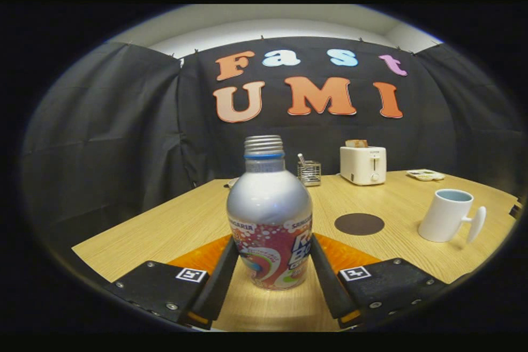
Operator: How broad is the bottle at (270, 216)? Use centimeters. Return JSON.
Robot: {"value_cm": 5.9}
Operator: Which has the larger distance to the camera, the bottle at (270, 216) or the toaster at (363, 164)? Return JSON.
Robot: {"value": "toaster"}
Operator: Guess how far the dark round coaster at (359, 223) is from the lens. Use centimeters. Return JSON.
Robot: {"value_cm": 28.1}
